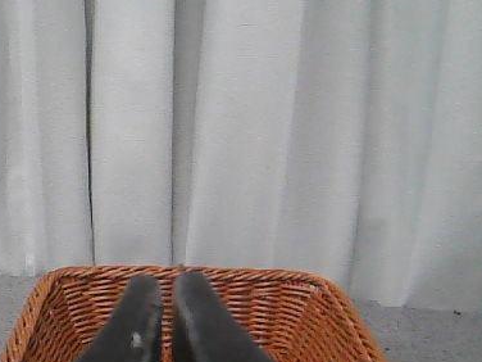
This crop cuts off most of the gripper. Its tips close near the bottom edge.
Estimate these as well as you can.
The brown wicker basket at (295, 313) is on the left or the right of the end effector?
Right.
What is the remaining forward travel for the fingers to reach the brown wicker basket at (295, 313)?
13.7 inches.
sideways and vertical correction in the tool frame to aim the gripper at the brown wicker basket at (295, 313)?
Right: 4.4 inches; down: 8.7 inches.
